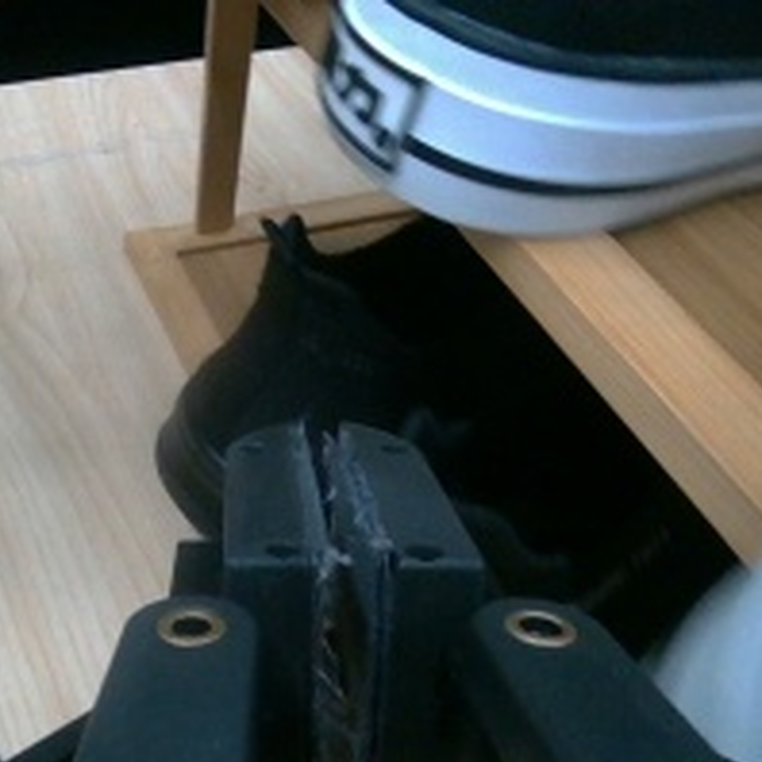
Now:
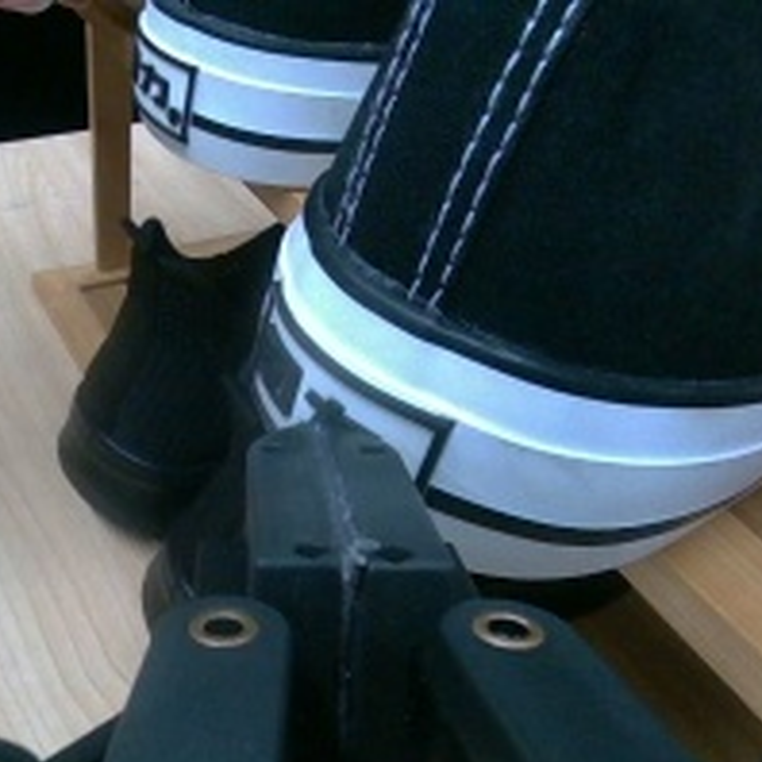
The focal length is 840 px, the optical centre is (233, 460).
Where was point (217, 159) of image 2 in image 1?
[435, 198]
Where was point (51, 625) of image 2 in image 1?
hidden
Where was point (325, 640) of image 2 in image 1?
on the gripper
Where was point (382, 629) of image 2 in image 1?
on the gripper
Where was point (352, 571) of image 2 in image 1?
on the gripper
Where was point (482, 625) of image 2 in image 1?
on the gripper
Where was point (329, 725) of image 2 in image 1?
on the gripper
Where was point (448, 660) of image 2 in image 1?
on the gripper
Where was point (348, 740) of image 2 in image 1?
on the gripper
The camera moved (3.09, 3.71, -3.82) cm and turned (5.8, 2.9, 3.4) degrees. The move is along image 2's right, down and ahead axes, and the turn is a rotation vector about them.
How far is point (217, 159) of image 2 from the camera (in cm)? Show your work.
In image 1: (435, 198)
Lens distortion: small
With the camera's turn undone = (435, 198) rotated by (-5.8, -2.9, -3.4) degrees = (373, 281)
Disparity in x = 373 - 217 = 156 px
Pixels from centre = 373 - 233 = 140 px
Depth = (focal length × move right - pixels from centre × move ahead) / disparity = (840 × 3.09 - 140 × (-3.82)) / 156 = (2595.6 - (-534.8)) / 156 = 3130.4 / 156 = 20.1 cm
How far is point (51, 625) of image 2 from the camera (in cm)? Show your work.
In image 1: hidden, so can't triangulate
Estimated depth ≈ 33.1 cm
